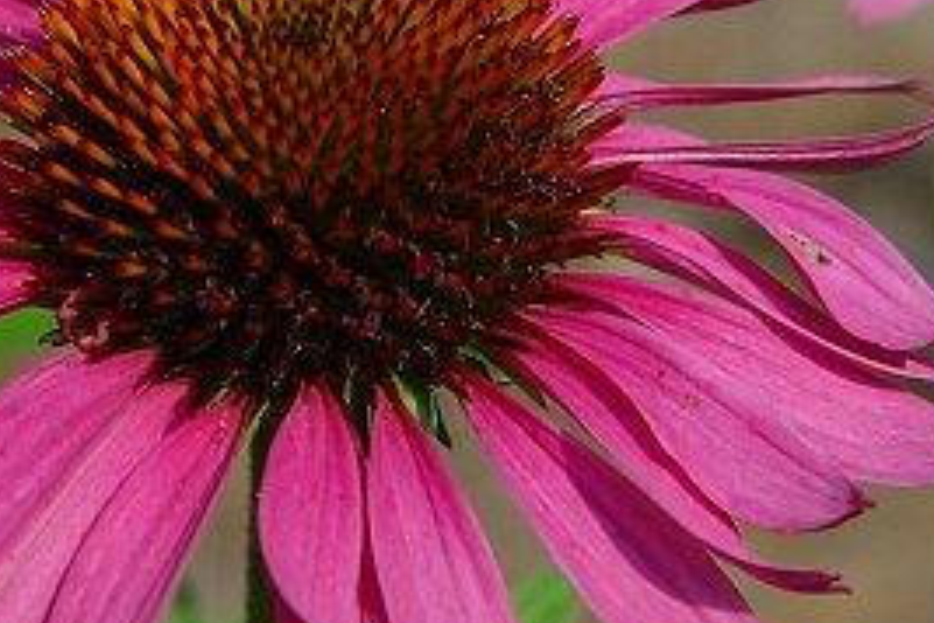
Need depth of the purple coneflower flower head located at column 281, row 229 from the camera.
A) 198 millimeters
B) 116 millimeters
A

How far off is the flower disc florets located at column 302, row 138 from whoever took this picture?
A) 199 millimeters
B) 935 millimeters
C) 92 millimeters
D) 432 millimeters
A

